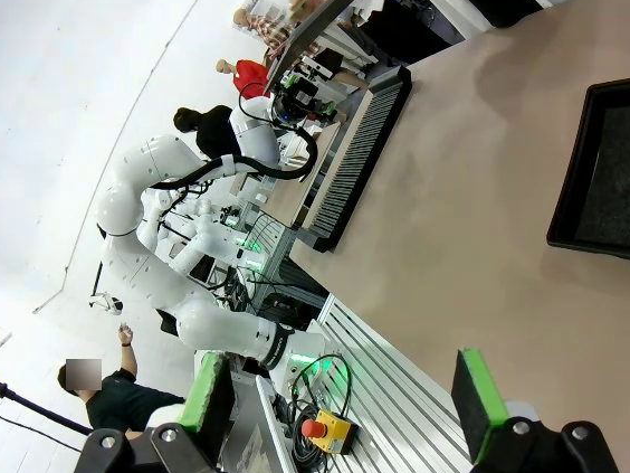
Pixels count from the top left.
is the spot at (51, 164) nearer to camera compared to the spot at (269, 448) no
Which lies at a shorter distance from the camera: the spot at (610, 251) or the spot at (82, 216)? spot at (610, 251)
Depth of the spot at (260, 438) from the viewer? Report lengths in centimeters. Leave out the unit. 105.4
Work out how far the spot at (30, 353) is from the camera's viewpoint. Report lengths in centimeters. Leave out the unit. 318.5
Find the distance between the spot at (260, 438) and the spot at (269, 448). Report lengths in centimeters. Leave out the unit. 8.7
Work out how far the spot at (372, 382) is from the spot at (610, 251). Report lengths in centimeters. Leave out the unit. 63.4
